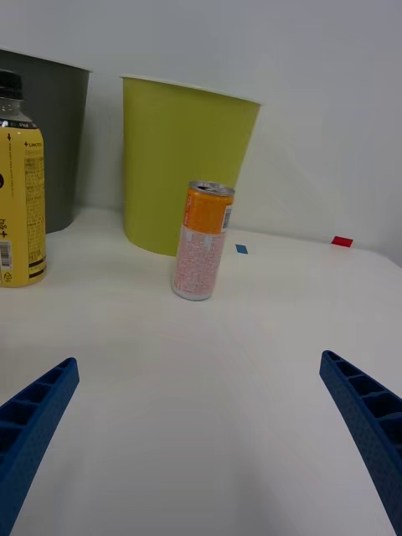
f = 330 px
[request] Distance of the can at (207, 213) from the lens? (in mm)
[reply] 344 mm
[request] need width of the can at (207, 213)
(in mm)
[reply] 49 mm
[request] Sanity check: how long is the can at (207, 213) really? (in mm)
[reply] 138 mm
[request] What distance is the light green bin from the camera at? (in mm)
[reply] 411 mm
